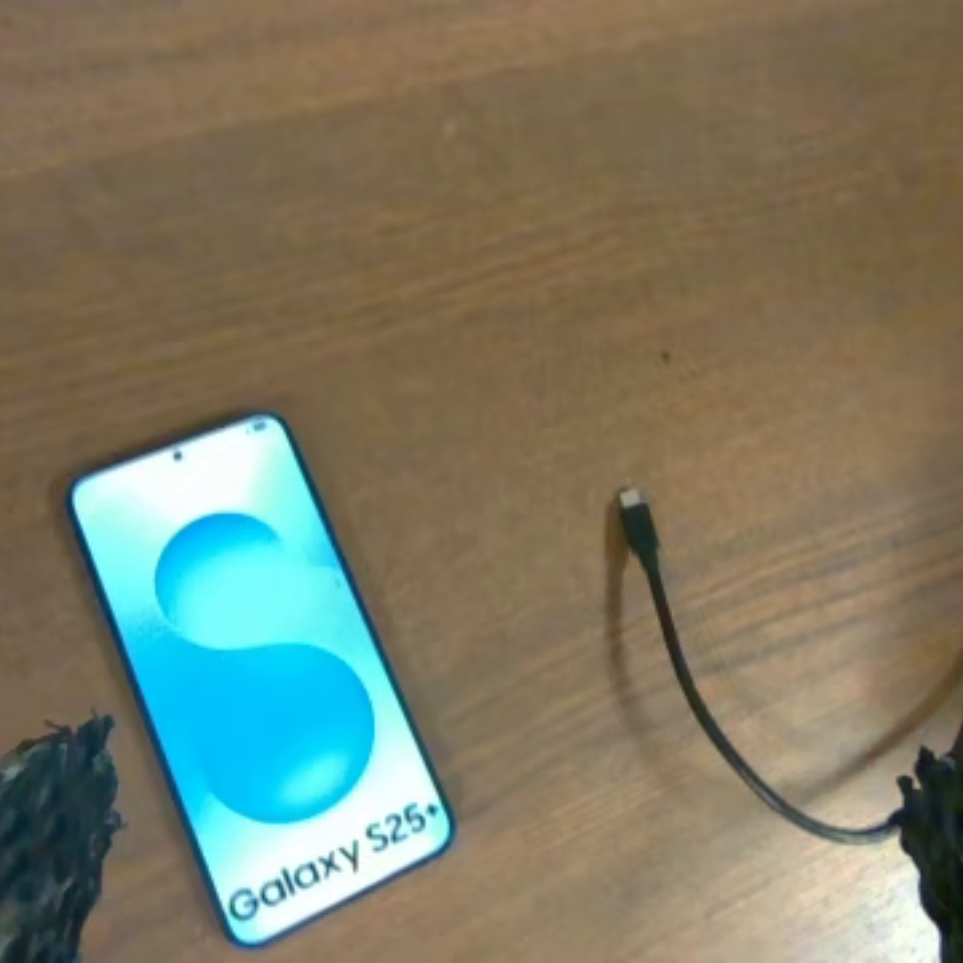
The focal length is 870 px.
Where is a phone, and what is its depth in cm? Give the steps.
Position in the image: (290, 747)
Edges: (160, 450), (349, 898)
Apparent size = √((349 - 160)² + (898 - 450)²) = 486 px
Real size ≈ 15.7 cm
Depth = focal length · real size / apparent size = 870 · 15.7 / 486 = 28.1 cm
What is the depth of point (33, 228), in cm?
31.2
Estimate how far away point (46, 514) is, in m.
0.286
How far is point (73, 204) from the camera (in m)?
0.318
